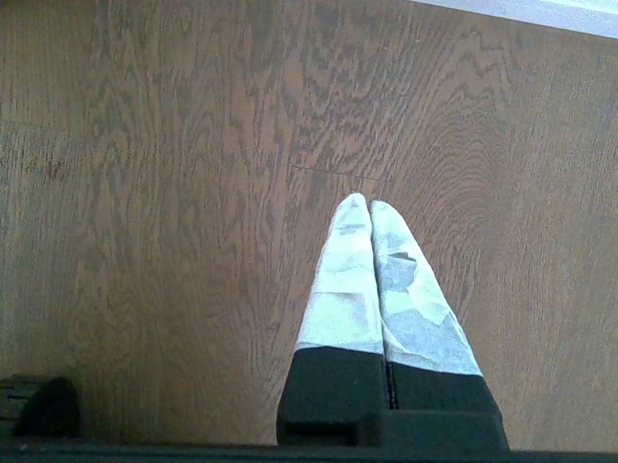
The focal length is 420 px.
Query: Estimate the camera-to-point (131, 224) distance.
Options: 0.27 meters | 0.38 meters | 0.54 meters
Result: 0.54 meters
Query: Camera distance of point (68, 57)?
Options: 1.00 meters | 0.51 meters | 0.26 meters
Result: 0.51 meters
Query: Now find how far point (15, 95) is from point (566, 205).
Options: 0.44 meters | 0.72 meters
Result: 0.72 meters
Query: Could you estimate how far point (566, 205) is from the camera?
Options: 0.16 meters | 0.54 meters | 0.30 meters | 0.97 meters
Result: 0.54 meters
